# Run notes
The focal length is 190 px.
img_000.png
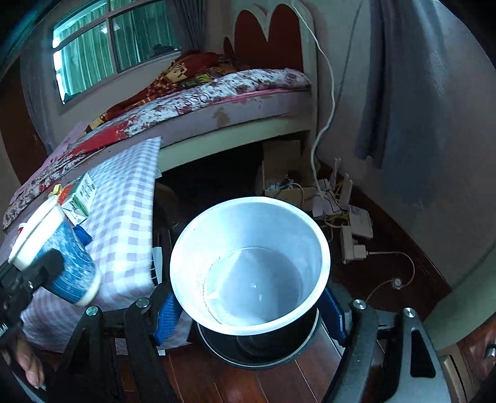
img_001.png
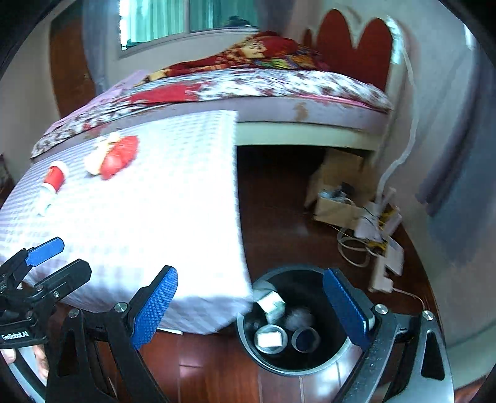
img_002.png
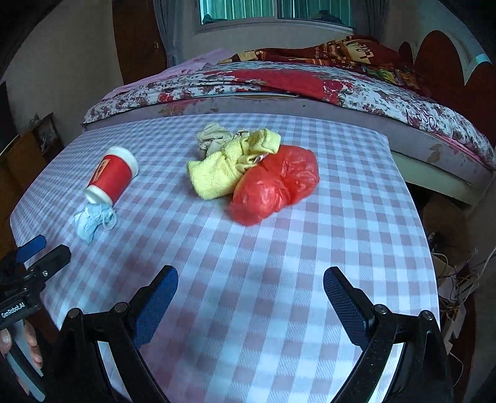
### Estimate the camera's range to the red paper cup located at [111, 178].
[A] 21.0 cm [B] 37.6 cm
A

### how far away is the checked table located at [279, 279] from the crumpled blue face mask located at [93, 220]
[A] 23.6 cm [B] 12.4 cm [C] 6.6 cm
A

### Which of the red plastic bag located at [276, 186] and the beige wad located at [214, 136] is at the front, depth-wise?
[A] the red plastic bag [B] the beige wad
A

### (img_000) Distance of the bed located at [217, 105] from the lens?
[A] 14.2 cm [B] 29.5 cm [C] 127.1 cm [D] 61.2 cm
D

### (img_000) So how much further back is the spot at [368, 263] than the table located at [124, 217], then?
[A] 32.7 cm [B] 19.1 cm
A

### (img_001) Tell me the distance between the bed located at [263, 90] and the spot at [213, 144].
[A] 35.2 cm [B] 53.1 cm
A

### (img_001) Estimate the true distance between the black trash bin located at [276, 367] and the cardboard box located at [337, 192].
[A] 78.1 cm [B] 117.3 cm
A

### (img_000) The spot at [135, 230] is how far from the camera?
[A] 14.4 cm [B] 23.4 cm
B

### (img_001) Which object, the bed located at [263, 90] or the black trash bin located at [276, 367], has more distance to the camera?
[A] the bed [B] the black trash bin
A

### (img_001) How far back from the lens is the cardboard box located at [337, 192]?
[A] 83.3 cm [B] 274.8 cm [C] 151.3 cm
A

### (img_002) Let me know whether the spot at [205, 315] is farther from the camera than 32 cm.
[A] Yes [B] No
B

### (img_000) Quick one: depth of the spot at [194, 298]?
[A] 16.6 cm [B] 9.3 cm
B

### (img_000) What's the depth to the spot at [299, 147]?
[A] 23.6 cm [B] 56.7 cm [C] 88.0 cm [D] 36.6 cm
C

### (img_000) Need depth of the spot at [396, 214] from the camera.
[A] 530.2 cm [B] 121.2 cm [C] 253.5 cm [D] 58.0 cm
D

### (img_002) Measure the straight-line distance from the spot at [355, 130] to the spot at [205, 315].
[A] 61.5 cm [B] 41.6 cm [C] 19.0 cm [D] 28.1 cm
B

